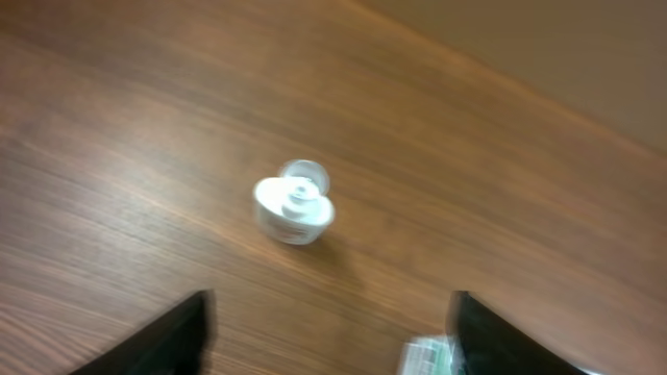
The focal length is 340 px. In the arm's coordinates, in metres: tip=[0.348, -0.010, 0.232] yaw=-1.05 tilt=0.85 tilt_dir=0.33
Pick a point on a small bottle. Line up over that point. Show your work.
Small bottle: at (295, 213)
Where the gripper would land: (275, 317)
Error right in the picture ≈ 0.003 m
Error up in the picture ≈ 0.071 m
Picture right, in the arm's axes = (cos(yaw), sin(yaw)) = (cos(-1.05), sin(-1.05)) = (0.498, -0.867)
Picture up, in the arm's axes = (-sin(yaw), cos(yaw)) = (0.867, 0.498)
Move = error right × picture right + error up × picture up = 0.003 × (0.498, -0.867) + 0.071 × (0.867, 0.498) = (0.063, 0.033) m
New position = tip + move = (0.348, -0.010) + (0.063, 0.033) = (0.411, 0.023) m
Length of the move = √(0.063² + 0.033²) = 0.071 m
Lined up already (within 0.02 m)? 0.071 ≥ 0.02, so no
